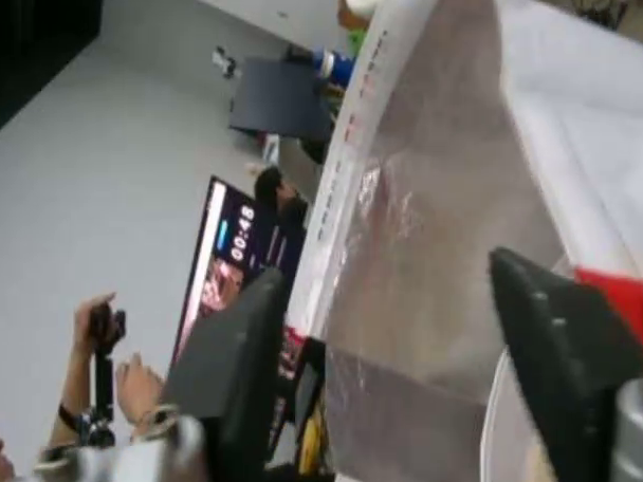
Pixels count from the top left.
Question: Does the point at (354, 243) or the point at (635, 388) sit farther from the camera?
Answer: point at (354, 243)

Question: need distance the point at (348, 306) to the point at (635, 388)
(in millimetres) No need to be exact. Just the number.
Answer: 311

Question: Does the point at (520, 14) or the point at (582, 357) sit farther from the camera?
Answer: point at (520, 14)

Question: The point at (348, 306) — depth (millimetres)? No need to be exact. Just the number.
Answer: 385

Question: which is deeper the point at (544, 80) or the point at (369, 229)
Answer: point at (369, 229)

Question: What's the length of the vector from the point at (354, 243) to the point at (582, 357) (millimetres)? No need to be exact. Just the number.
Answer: 299

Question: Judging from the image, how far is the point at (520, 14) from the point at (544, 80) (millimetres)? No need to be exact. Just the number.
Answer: 43

